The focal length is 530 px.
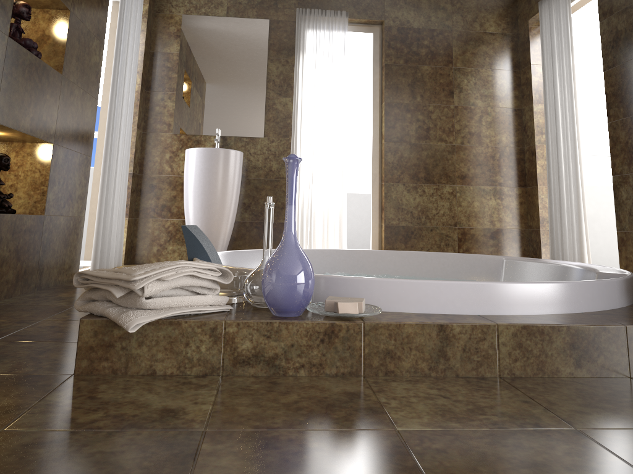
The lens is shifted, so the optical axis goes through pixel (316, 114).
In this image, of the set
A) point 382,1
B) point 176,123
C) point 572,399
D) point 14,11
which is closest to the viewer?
point 572,399

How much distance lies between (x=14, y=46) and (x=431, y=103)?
3423mm

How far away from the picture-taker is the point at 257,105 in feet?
15.2

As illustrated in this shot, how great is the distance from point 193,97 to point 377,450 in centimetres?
398

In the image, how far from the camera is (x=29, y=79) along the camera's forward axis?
2.40m

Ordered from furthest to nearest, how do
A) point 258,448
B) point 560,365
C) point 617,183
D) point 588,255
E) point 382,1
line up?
point 382,1, point 588,255, point 617,183, point 560,365, point 258,448

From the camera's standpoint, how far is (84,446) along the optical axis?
84cm

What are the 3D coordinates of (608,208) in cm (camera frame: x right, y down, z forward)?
(234, 76, 429)

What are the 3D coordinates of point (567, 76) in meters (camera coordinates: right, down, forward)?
(1.90, -0.28, 4.05)

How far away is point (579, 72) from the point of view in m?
4.58

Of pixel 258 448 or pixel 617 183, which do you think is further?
pixel 617 183

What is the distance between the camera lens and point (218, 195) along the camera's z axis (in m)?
4.05

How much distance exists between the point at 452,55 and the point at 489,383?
392 centimetres

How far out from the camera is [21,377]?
119 centimetres

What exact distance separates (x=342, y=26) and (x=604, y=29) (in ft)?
6.88

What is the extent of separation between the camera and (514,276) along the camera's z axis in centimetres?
267

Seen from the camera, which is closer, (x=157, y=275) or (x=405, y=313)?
(x=157, y=275)

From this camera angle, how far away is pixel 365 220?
7081 mm

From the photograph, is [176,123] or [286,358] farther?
[176,123]

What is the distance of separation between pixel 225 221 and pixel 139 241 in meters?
0.81

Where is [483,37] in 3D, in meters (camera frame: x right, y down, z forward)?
(1.54, -0.71, 4.95)

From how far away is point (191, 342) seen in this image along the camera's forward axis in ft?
4.11

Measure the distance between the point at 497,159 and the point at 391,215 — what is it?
1.08m
